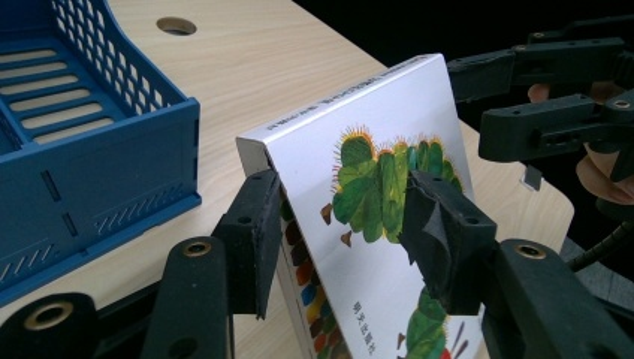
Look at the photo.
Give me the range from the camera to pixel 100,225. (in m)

Its depth is about 0.204 metres.

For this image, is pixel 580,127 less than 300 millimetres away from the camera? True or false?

True

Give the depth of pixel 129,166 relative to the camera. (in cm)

It's roughly 18.9 centimetres from the lens.

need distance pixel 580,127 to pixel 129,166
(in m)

Straight line: 0.225 metres.

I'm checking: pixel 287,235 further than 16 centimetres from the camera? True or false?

False

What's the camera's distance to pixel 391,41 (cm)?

Looks like 129.1 centimetres.

